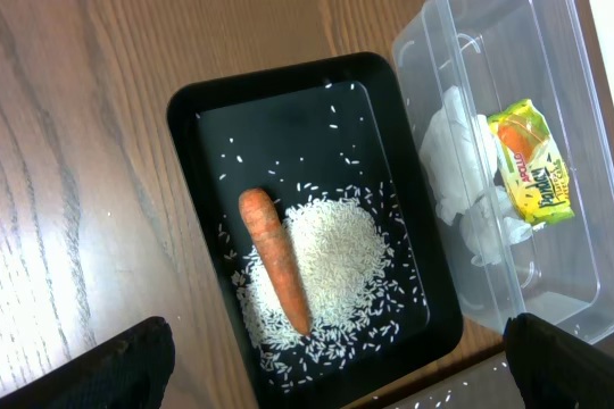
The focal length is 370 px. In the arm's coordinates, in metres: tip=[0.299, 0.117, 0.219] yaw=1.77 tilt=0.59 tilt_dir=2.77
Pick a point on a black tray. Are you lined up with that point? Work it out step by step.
Black tray: at (264, 108)
Where the gripper would land: (242, 253)
Error right in the image ≈ 0.016 m
Error up in the image ≈ 0.123 m
Image right, in the arm's axes = (cos(yaw), sin(yaw)) = (cos(1.77), sin(1.77)) = (-0.198, 0.980)
Image up, in the arm's axes = (-sin(yaw), cos(yaw)) = (-0.980, -0.198)
Move = error right * image right + error up * image up = 0.016 * (-0.198, 0.980) + 0.123 * (-0.980, -0.198) = (-0.124, -0.009) m
New position = tip + move = (0.299, 0.117) + (-0.124, -0.009) = (0.175, 0.108) m
Length of the move = sqrt((-0.124)^2 + (-0.009)^2) = 0.124 m
Lined up (within 0.02 m)? 0.124 >= 0.02, so no
